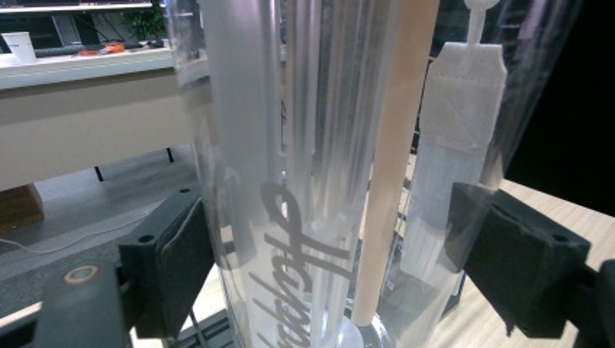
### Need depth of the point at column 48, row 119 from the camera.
115.1 centimetres.

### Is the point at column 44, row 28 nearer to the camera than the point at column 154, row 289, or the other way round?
The point at column 154, row 289.

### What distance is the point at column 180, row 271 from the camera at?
7.5 centimetres.

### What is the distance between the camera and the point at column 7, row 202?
143.6 centimetres.

